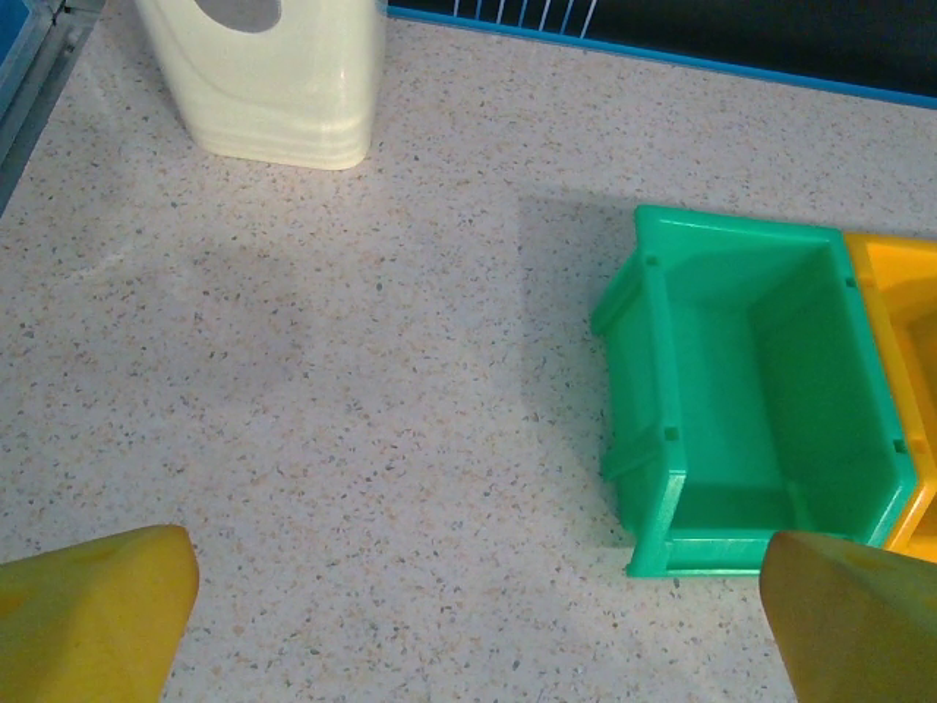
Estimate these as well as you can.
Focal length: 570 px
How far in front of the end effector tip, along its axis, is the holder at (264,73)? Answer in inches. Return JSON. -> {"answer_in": 10.6}
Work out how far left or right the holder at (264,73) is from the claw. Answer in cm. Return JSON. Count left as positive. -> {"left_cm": 11.7}
